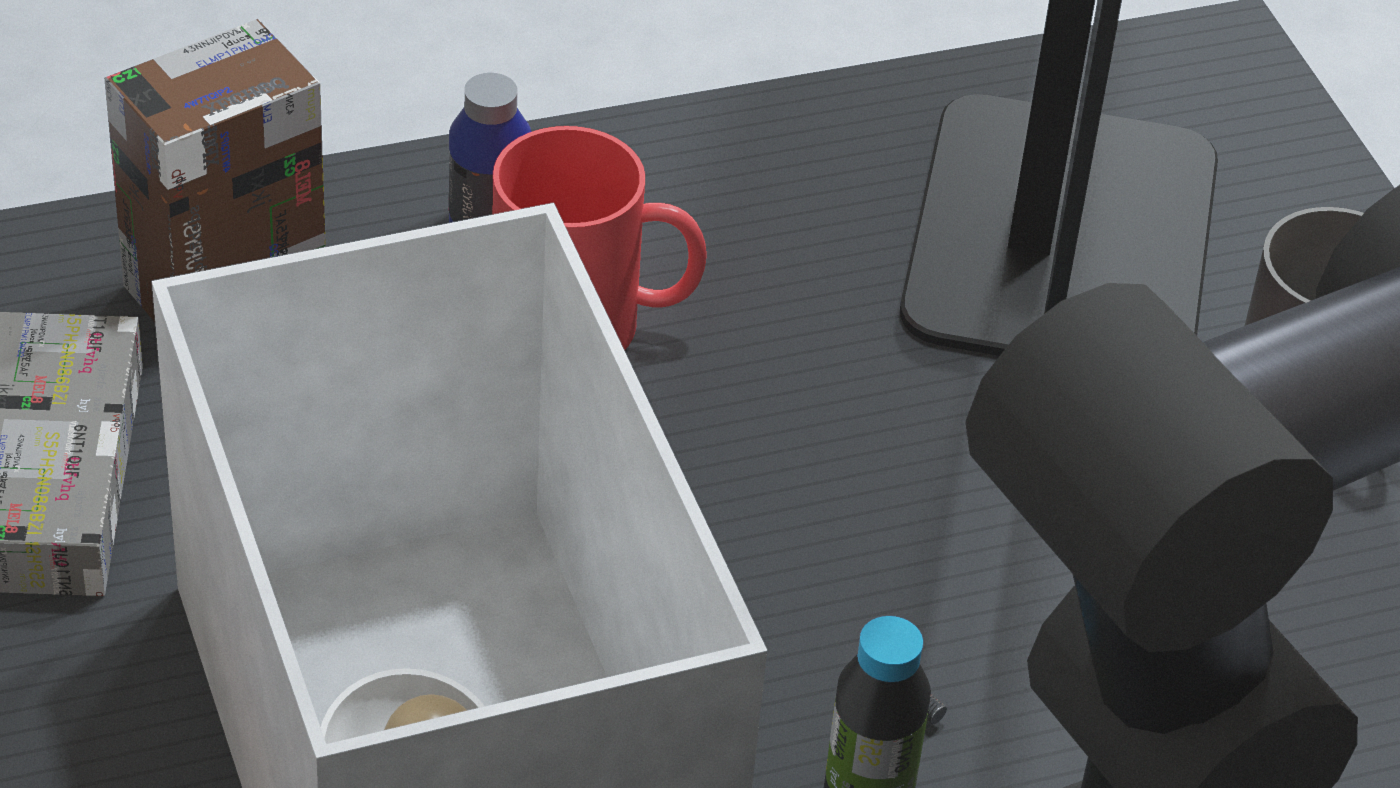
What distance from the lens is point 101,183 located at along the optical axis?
3.29 meters

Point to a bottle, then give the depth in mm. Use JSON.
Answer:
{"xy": [880, 710], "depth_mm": 1565}

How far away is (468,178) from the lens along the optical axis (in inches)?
73.46

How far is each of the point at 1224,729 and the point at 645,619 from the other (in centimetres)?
30.8

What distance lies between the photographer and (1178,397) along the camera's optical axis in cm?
128.0

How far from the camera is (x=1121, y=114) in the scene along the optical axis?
2.03 meters

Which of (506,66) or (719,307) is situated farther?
(506,66)

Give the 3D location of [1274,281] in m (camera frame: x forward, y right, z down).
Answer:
(1.791, 0.314, -0.061)

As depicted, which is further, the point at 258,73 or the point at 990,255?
the point at 990,255

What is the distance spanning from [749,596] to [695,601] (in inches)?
9.57

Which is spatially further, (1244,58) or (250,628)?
(1244,58)

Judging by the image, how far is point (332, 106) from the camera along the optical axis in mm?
3391

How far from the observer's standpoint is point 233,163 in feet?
5.79

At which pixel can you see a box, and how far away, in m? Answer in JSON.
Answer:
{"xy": [215, 158], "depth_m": 1.753}

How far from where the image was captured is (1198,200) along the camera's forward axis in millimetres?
1959

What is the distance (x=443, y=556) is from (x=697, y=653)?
0.27 meters

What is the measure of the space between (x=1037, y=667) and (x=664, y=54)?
6.775 ft

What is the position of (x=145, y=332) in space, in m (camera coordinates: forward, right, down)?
(1.844, -0.312, -0.035)

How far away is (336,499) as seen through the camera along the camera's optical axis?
1.70 m
